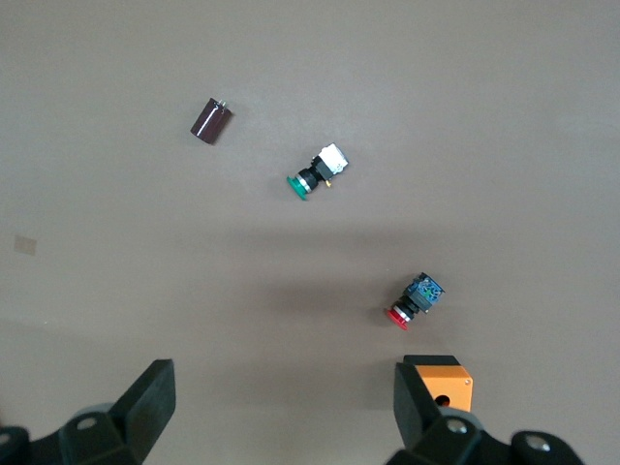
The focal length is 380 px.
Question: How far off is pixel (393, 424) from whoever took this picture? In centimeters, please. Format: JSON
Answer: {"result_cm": 57.1}

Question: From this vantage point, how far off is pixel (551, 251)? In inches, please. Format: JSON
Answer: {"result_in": 20.6}

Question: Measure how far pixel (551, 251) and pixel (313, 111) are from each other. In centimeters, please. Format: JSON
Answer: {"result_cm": 38.5}

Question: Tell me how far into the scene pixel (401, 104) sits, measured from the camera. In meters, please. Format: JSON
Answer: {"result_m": 0.491}

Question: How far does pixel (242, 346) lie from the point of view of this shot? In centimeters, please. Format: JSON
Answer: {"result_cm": 54.9}

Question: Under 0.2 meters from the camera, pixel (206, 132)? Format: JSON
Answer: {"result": false}

